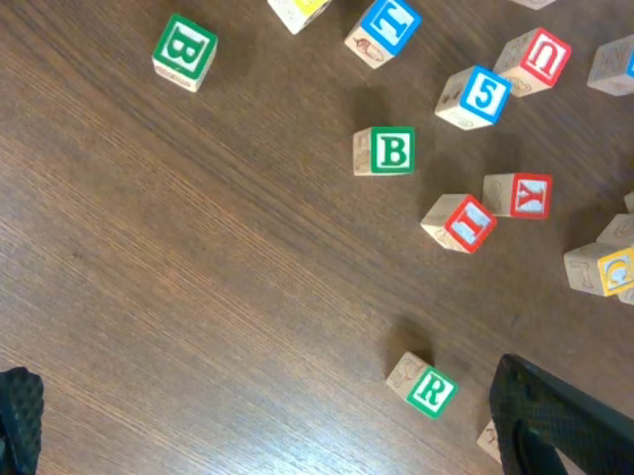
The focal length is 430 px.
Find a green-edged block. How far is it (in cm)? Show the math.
Position in the image: (433, 391)
Opposite edges: (420, 411), (444, 376)
Size in pixels = √((444 - 420)² + (411 - 376)²) = 42 px
Actual size ≈ 3.0 cm
Distance = focal length · actual size / size in pixels = 430 · 3.0 / 42 = 30.7 cm
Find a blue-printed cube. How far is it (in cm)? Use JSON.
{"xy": [390, 21], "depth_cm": 27.0}
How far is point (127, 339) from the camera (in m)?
0.297
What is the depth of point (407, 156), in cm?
28.0
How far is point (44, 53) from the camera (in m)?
0.273
